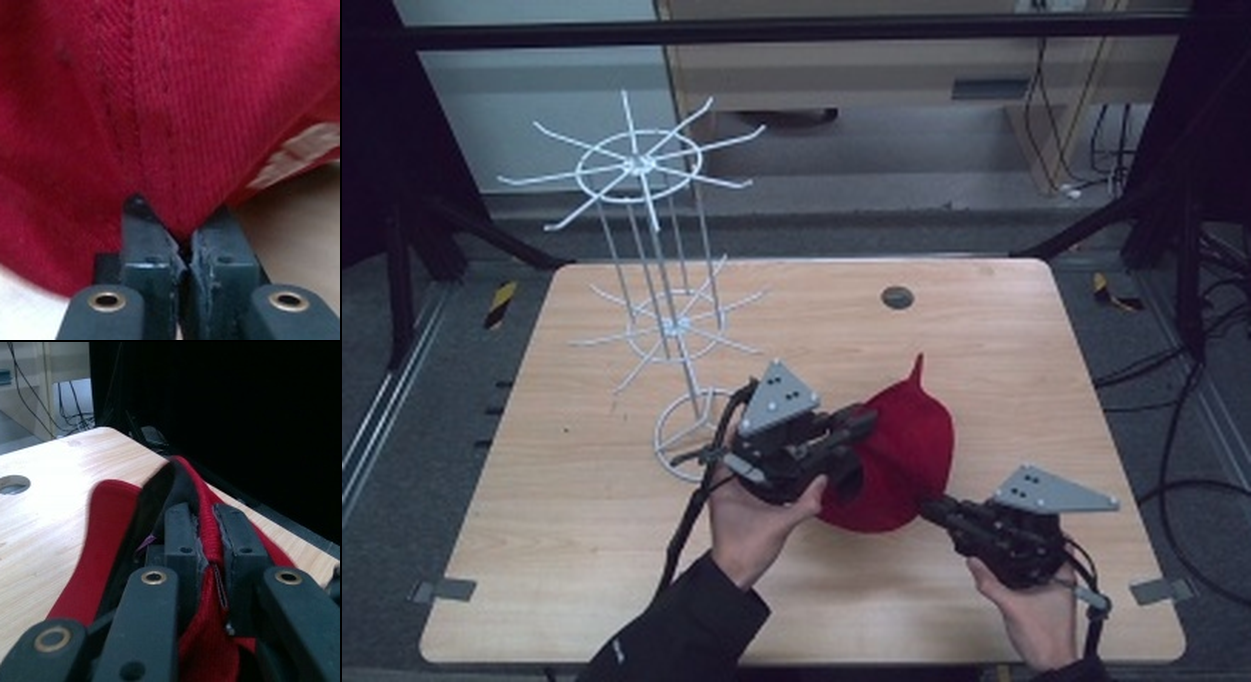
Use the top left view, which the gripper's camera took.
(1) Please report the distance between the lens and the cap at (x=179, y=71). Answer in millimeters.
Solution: Looks like 87 millimeters.
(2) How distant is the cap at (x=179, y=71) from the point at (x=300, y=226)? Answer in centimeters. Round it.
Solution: approx 19 centimeters
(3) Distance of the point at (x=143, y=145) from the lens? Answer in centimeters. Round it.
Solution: The point at (x=143, y=145) sits about 9 centimeters away.
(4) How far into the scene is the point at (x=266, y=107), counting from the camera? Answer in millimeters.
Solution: The depth is 87 millimeters.
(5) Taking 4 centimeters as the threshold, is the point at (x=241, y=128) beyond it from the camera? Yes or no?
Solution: yes
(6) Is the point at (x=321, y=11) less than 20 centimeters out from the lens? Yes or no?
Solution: yes
